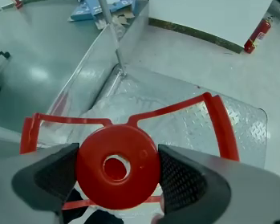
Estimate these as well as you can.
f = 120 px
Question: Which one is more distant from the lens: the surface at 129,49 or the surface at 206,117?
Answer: The surface at 129,49

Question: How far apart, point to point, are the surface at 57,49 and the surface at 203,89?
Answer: 99cm

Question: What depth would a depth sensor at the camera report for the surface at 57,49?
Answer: 65cm

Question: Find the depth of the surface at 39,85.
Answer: 57cm

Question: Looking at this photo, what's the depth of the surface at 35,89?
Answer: 57cm

